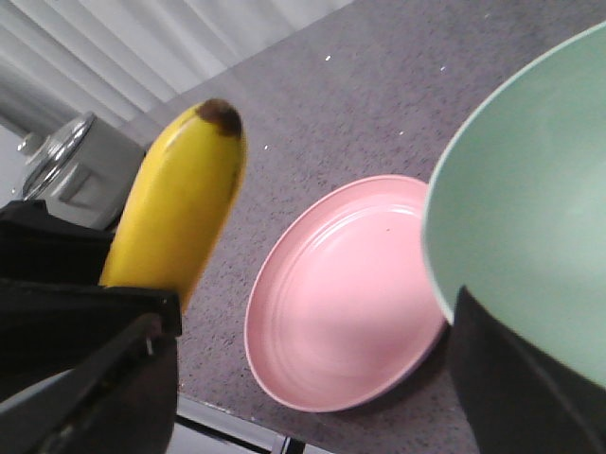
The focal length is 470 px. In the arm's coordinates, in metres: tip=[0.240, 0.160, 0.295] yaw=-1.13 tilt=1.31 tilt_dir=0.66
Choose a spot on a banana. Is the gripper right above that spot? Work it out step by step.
Banana: at (187, 182)
Going straight down, the gripper lands: below the picture
Error right in the picture ≈ -0.029 m
Error up in the picture ≈ 0.065 m
Picture right, in the arm's axes = (cos(yaw), sin(yaw)) = (cos(-1.13), sin(-1.13)) = (0.427, -0.904)
Picture up, in the arm's axes = (-sin(yaw), cos(yaw)) = (0.904, 0.427)
Move = error right * picture right + error up * picture up = -0.029 * (0.427, -0.904) + 0.065 * (0.904, 0.427) = (0.046, 0.054) m
Target = tip + move = (0.240, 0.160) + (0.046, 0.054) = (0.286, 0.214) m
Length of the move = sqrt(0.046^2 + 0.054^2) = 0.071 m
Lined up (within 0.02 m)? 0.071 >= 0.02, so no
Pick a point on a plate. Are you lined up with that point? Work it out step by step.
Plate: at (344, 316)
Going straight down, the gripper lands: below the picture
Error right in the picture ≈ -0.101 m
Error up in the picture ≈ 0.158 m
Picture right, in the arm's axes = (cos(yaw), sin(yaw)) = (cos(-1.13), sin(-1.13)) = (0.427, -0.904)
Picture up, in the arm's axes = (-sin(yaw), cos(yaw)) = (0.904, 0.427)
Move = error right * picture right + error up * picture up = -0.101 * (0.427, -0.904) + 0.158 * (0.904, 0.427) = (0.100, 0.159) m
Target = tip + move = (0.240, 0.160) + (0.100, 0.159) = (0.340, 0.319) m
Length of the move = sqrt(0.100^2 + 0.159^2) = 0.188 m
Lined up (within 0.02 m)? 0.188 >= 0.02, so no
